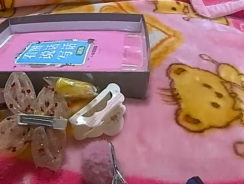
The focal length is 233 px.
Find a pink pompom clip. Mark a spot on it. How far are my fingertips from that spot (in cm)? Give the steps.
Where the fingertips would meet: at (92, 179), depth: about 12.9 cm
Pink pompom clip: at (97, 167), depth: about 19.6 cm
Forward = object depth - fingertip depth = 19.6 - 12.9 = 6.7 cm
Right of the fingertips: about 0.4 cm
Down from the fingertips: about 0.9 cm
Distance = sqrt(forward^2 + right^2 + down^2) = sqrt(6.7^2 + 0.4^2 + 0.9^2) = 6.8 cm
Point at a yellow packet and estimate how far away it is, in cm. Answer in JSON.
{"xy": [71, 88], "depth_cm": 24.7}
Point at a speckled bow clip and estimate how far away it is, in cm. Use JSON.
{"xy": [31, 122], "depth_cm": 21.5}
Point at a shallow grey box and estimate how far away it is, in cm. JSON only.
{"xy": [140, 88], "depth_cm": 28.8}
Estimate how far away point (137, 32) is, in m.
0.451
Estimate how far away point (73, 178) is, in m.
0.224
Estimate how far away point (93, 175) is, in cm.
19.7
